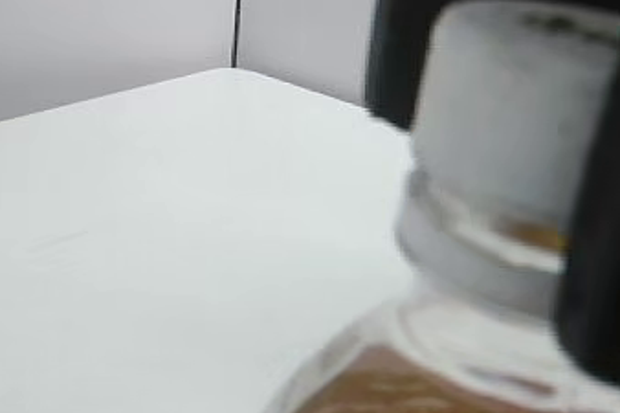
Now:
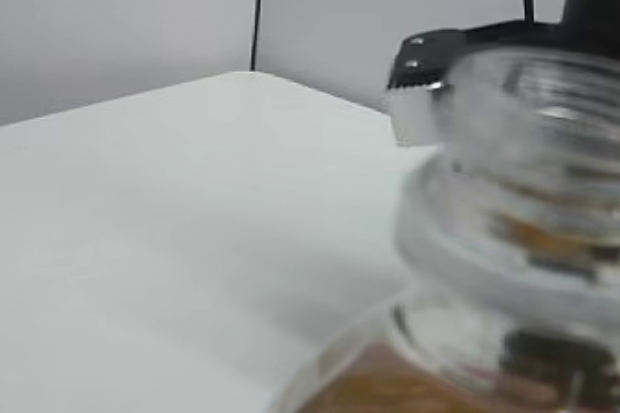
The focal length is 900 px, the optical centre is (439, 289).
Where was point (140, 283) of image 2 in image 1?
[123, 288]
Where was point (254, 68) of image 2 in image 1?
[235, 65]
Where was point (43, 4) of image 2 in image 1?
[22, 0]
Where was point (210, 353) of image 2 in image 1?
[194, 361]
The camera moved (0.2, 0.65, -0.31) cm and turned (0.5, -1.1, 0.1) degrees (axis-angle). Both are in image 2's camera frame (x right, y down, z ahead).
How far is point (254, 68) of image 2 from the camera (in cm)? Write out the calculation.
Match in image 1: (235, 65)
Lens distortion: small
With the camera's turn undone = (235, 65) rotated by (-0.5, 1.1, -0.1) degrees = (253, 75)
Shift in y = 75 - 68 = 7 px, too small to triangulate
Depth by eye ≈ 77.6 cm
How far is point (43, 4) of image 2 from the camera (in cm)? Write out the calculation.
Match in image 1: (22, 0)
Lens distortion: small
With the camera's turn undone = (22, 0) rotated by (-0.5, 1.1, -0.1) degrees = (43, 12)
Shift in y = 12 - 4 = 8 px, too small to triangulate
Depth by eye ≈ 59.8 cm
